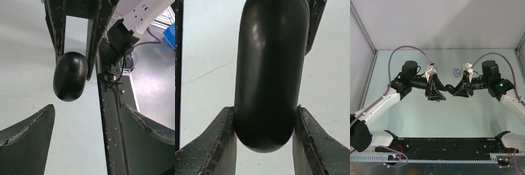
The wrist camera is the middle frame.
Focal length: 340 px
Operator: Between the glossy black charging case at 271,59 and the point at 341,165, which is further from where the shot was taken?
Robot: The glossy black charging case at 271,59.
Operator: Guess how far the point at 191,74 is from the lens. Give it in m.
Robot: 0.462 m.
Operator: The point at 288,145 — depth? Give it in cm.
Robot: 40.0 cm.
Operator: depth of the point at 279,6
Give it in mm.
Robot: 113 mm.
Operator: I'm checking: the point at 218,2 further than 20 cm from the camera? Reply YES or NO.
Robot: YES.
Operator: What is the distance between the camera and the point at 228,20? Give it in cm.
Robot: 48.3 cm.
